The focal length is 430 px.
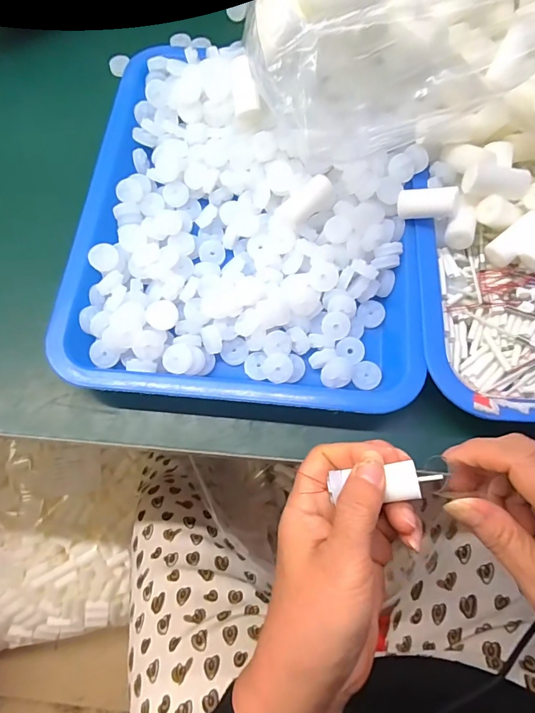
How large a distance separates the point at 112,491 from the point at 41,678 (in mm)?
466

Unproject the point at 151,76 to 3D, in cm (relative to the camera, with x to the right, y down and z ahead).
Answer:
(-10.4, -25.2, 38.6)

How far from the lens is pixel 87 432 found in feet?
0.99

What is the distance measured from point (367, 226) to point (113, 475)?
2.251 feet

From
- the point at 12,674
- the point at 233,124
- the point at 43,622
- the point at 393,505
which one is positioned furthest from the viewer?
the point at 12,674

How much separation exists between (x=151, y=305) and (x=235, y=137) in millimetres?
161

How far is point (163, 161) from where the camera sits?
0.36 metres

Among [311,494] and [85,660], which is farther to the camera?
[85,660]

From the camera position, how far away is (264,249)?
1.100 feet

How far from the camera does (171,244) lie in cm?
33.2

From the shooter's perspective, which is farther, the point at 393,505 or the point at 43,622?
the point at 43,622

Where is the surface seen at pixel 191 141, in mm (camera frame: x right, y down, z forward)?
(-65, -185, 367)

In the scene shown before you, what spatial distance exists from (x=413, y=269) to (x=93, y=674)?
41.20 inches

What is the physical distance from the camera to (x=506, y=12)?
0.36m

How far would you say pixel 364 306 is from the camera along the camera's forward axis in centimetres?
32.8

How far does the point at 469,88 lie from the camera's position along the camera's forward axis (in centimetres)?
30.4

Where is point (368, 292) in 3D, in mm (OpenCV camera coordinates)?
(77, -49, 326)

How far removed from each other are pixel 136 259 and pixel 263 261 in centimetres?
9.7

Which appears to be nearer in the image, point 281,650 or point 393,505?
point 281,650

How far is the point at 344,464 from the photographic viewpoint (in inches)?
9.53

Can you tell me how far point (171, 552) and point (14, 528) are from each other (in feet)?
1.43

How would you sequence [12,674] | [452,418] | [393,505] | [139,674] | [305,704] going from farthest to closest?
[12,674] > [139,674] > [452,418] > [393,505] > [305,704]

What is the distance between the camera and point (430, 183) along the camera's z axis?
1.075 feet
